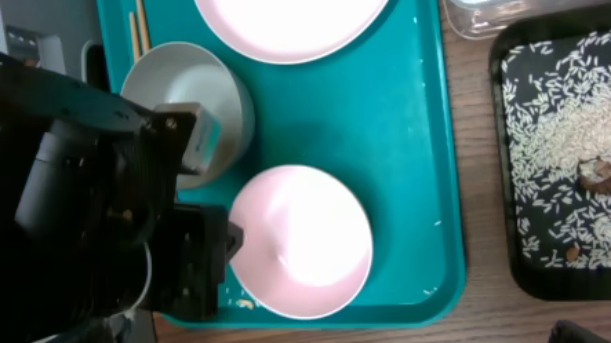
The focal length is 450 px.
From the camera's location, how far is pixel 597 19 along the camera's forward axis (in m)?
0.29

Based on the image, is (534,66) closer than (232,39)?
Yes

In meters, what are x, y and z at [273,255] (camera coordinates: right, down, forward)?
(-0.027, 0.074, 0.393)

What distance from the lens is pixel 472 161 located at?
0.33m

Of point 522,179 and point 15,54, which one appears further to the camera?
point 15,54

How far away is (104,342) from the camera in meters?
0.09

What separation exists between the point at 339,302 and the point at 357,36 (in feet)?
0.68

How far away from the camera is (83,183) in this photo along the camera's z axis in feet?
0.58

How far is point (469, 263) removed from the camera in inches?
13.46

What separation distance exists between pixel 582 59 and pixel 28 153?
0.33 m

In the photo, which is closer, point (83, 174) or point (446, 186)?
point (83, 174)

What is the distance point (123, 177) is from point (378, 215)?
0.22 m

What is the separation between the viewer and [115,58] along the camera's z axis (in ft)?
1.41

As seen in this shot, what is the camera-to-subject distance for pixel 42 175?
0.544 ft

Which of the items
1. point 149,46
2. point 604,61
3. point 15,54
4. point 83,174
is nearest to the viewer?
point 83,174

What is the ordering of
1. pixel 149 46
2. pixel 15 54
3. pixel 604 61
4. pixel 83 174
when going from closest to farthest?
1. pixel 83 174
2. pixel 604 61
3. pixel 15 54
4. pixel 149 46

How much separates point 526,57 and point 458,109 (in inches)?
2.31

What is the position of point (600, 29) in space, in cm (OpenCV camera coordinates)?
(20.1, -9.7, 29.3)

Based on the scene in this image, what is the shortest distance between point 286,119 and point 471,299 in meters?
0.21

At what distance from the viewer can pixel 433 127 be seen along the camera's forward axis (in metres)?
0.34

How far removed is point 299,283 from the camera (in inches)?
15.12

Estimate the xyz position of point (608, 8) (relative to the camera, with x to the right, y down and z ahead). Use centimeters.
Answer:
(19.7, -10.5, 27.9)

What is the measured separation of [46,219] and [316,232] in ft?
0.77
